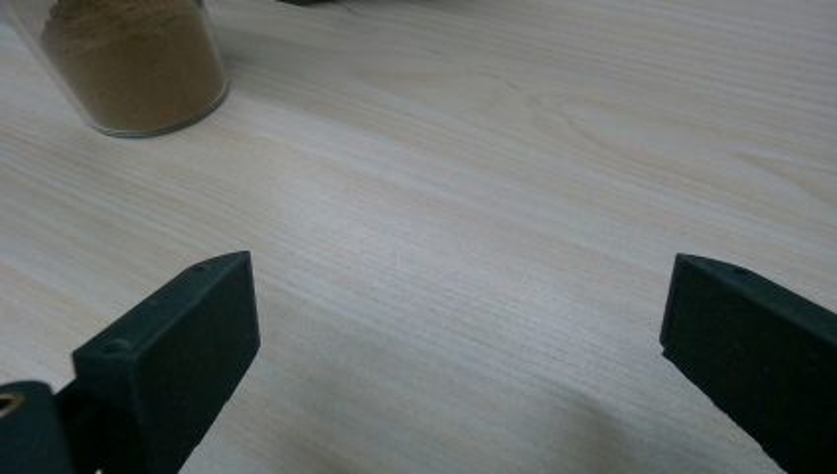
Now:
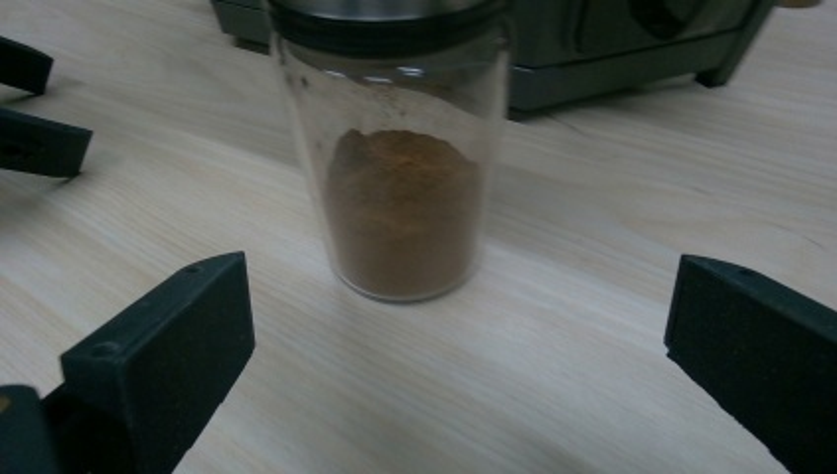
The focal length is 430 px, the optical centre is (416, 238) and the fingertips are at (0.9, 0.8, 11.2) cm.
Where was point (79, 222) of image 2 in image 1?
out of view
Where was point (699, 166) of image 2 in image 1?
[448, 37]
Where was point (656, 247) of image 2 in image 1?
[379, 93]
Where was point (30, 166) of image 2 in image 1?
out of view
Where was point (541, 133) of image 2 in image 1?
[320, 14]
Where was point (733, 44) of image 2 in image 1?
out of view
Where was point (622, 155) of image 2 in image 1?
[384, 28]
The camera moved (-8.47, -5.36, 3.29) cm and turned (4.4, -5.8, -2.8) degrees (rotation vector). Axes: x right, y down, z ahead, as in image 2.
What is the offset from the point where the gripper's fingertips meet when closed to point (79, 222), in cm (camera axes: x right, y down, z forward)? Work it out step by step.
Same point in image 1: out of view, so can't triangulate
Depth by eye: about 17.6 cm
Right of the camera: about -14.0 cm
Down from the camera: about -0.7 cm
From the fingertips = (right, down, depth) - fingertips = (-14.0, -0.7, 17.6) - (0.9, 0.8, 11.2) = (-14.9, -1.5, 6.4) cm
Between the fingers? no
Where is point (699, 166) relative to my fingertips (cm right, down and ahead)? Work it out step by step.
Same point in image 1: (448, 37)
Lens distortion: small
With the camera's turn undone = (448, 37) rotated by (-4.4, 5.8, 2.8) degrees = (499, 76)
Disparity in x = 499 - 699 = -200 px
Pixels from centre = 499 - 416 = 83 px
Depth = (focal length * move right - pixels from centre * move ahead) / disparity = (430 * (-8.47) - 83 * 3.29) / (-200) = (-3642.1 - 273.07) / (-200) = -3915.17 / (-200) = 19.6 cm
Right of the camera = (x - centre x) * depth / focal length = (699 - 416) * 19.6 / 430 = 12.9 cm
Down from the camera = (y - centre y) * depth / focal length = (166 - 238) * 19.6 / 430 = -3.3 cm
From the fingertips = (right, down, depth) - fingertips = (12.9, -3.3, 19.6) - (0.9, 0.8, 11.2) = (12.0, -4.1, 8.4) cm
Between the fingers? no
